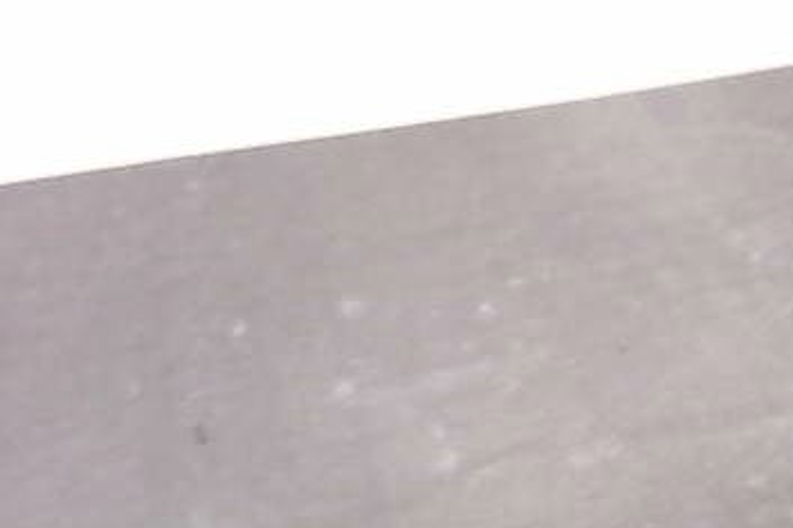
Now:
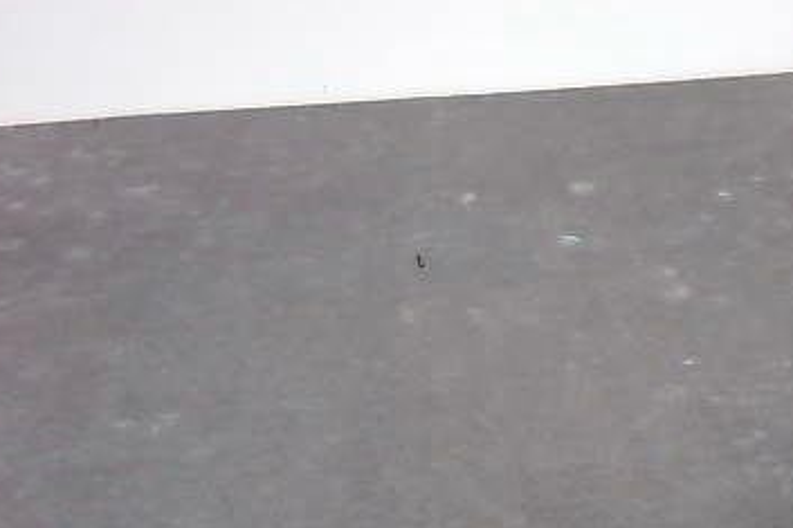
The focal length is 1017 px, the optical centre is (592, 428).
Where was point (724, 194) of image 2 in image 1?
[486, 308]
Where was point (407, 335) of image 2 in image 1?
out of view
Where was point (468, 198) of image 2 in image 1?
[239, 330]
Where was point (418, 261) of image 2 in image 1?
[199, 436]
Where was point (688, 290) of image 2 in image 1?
[457, 458]
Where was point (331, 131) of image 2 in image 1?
[83, 222]
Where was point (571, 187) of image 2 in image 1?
[341, 306]
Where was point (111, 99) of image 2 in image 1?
out of view
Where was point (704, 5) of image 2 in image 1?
[454, 50]
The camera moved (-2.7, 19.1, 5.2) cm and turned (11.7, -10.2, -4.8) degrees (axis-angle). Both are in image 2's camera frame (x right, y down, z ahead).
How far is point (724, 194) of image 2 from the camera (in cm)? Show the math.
Match in image 1: (486, 308)
Lens distortion: small
Without the rotation = (486, 308) rotated by (-11.7, 10.2, 4.8) degrees = (670, 516)
Disparity in y = 516 - 194 = 322 px
Pixels from centre = 516 - 428 = 88 px
Depth = (focal length * move down - pixels from centre * move ahead) / disparity = (1017 * 19.1 - 88 * 5.2) / 322 = (19424.7 - 457.6) / 322 = 18967.1 / 322 = 58.9 cm
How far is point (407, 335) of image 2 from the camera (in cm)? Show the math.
Match in image 1: out of view, so can't triangulate
Depth ~ 45.3 cm
